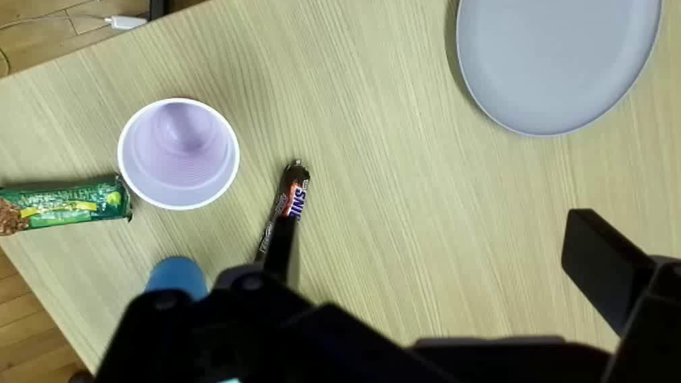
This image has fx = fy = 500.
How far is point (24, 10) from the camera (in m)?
1.033
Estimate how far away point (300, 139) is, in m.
0.538
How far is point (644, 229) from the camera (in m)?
0.700
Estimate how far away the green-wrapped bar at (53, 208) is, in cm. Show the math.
Real size ≈ 4.0 cm
Endpoints: (51, 184), (55, 225)
Size in the image = √((55 - 51)² + (225 - 184)²) = 41 px
Distance from the camera = focal length × real size / size in the image = 500 × 4.0 / 41 = 48.8 cm
